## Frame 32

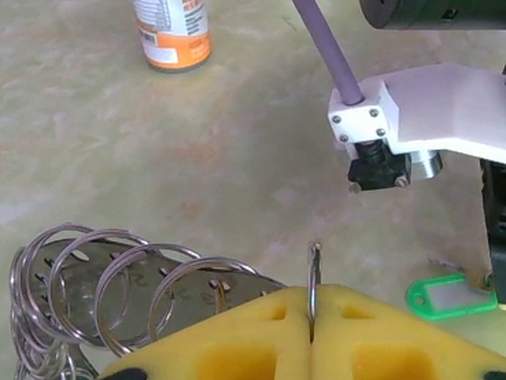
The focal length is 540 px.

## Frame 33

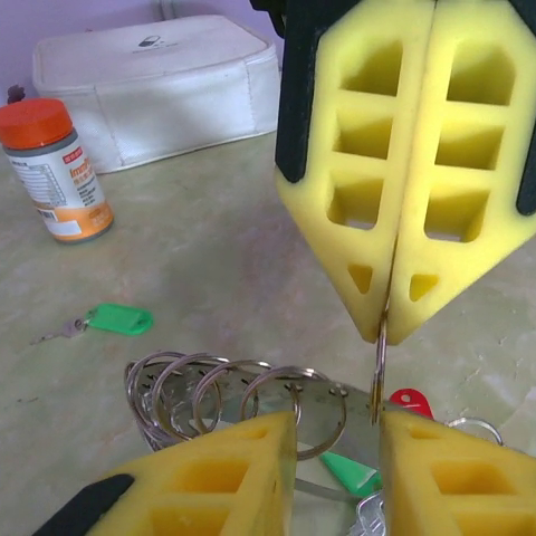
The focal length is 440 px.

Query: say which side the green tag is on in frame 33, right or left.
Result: left
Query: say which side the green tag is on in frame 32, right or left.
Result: right
